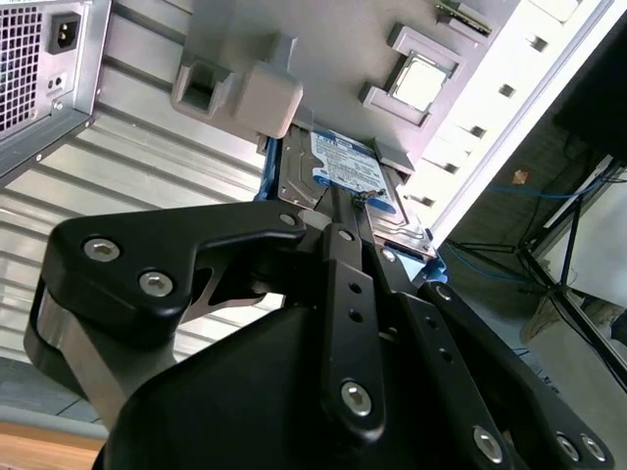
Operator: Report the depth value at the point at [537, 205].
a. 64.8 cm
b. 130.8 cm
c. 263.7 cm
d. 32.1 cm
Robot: b
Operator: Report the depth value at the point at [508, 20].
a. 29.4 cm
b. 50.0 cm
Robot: a
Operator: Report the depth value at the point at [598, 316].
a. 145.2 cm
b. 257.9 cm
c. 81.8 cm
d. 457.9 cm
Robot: a
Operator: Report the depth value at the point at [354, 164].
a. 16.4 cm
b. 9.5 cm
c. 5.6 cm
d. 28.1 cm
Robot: d
